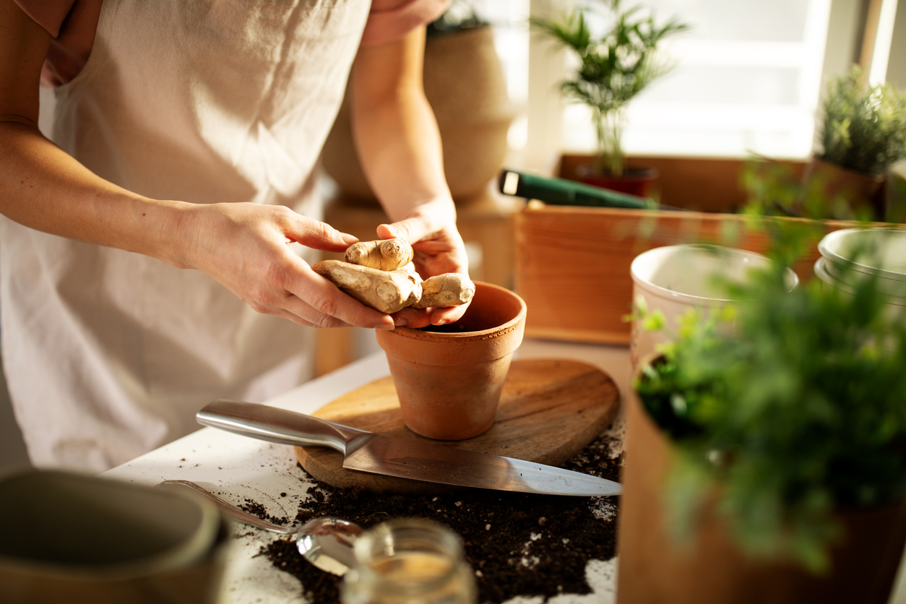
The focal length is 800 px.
Planning a pinch grasp on the large planter in background located at (454, 110): how wide is it? Round it. Answer: About 10 in.
Tell me which of the metal spoon located at (310, 538) and the wooden crate located at (602, 261) is more distant from the lens. Answer: The wooden crate.
Please tell me the depth of the white ceramic planter located at (686, 286) as seen from the camera. Round it. Answer: About 27 in.
The large planter in background located at (454, 110) and the kitchen knife located at (402, 454): which of them is farther from the lens? Answer: The large planter in background.
